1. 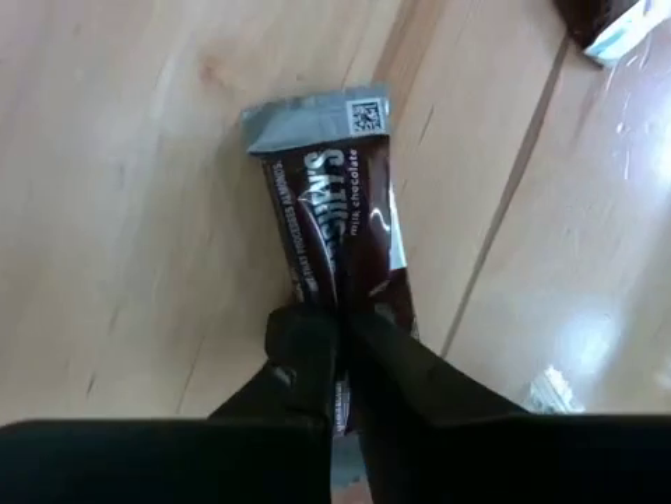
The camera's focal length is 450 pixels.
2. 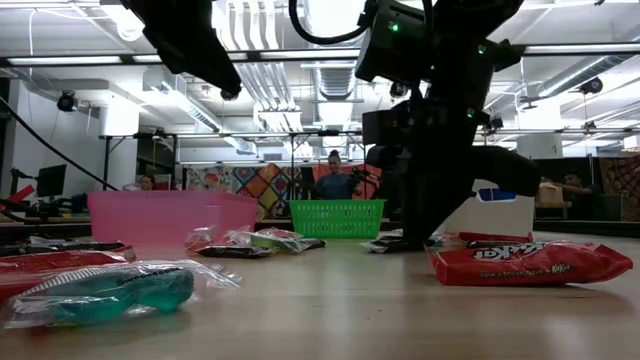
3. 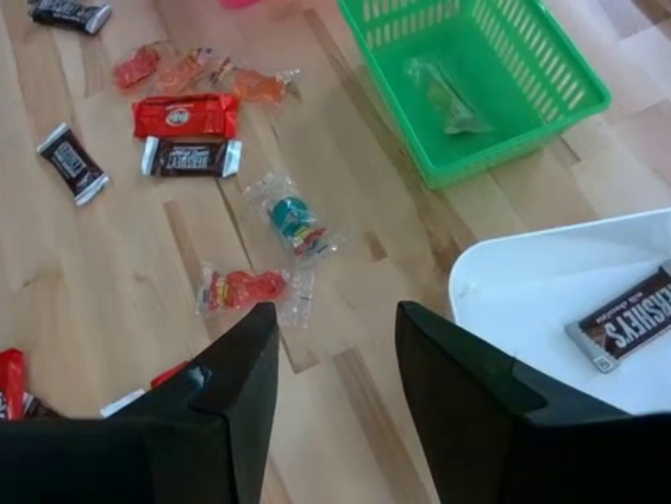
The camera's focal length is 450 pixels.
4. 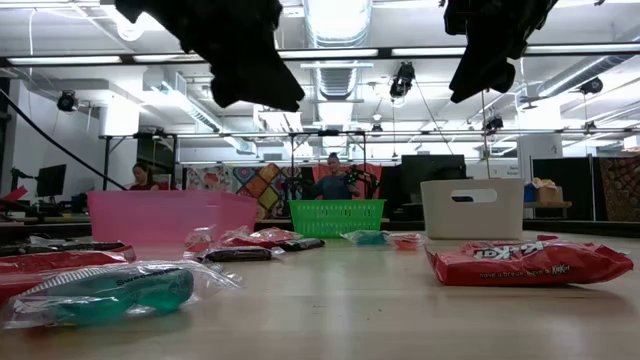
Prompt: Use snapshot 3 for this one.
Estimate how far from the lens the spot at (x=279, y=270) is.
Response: About 31.0cm.

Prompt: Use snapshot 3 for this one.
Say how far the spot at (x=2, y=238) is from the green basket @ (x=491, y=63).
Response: About 39.6cm.

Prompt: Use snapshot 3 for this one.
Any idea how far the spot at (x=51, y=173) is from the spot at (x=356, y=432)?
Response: About 30.8cm.

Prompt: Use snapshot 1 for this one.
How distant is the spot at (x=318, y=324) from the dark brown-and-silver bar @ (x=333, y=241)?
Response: About 1.7cm.

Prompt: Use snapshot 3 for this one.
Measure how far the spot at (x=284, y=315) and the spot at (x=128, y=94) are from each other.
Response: About 23.4cm.

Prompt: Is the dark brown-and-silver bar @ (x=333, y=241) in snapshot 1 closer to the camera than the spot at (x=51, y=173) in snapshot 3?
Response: Yes.

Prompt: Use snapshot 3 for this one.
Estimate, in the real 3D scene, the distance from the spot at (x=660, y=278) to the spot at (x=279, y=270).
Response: About 22.9cm.

